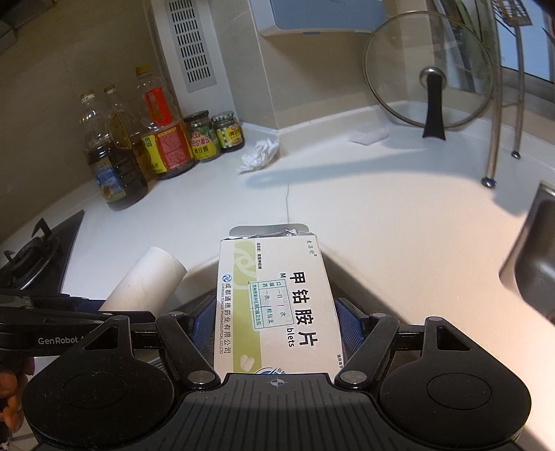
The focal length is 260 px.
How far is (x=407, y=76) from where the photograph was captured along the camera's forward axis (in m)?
0.58

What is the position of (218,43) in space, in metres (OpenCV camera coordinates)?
(-0.145, -0.505, 0.519)

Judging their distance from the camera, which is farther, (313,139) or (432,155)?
(313,139)

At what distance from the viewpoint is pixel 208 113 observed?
0.61m

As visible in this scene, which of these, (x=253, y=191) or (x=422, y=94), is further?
(x=422, y=94)

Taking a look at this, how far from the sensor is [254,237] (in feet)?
0.56

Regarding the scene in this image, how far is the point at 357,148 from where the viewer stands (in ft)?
1.64

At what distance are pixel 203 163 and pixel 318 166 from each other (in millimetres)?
308

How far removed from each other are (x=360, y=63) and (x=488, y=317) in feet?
1.95

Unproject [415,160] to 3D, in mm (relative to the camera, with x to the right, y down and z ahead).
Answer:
(262, -147, 419)

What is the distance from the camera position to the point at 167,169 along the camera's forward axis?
0.56 m

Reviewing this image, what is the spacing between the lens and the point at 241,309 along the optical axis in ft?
0.43

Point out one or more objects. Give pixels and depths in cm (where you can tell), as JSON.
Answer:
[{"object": "medicine box", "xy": [278, 299], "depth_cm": 13.4}, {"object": "white vent grille", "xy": [189, 41], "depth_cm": 48.6}, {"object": "blue-white box", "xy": [319, 15]}]

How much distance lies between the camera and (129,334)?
0.233ft

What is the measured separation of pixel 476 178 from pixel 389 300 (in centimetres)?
31.7

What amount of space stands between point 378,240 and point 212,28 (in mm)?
645

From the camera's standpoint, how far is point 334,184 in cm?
39.4

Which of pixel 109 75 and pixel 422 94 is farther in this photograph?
pixel 422 94
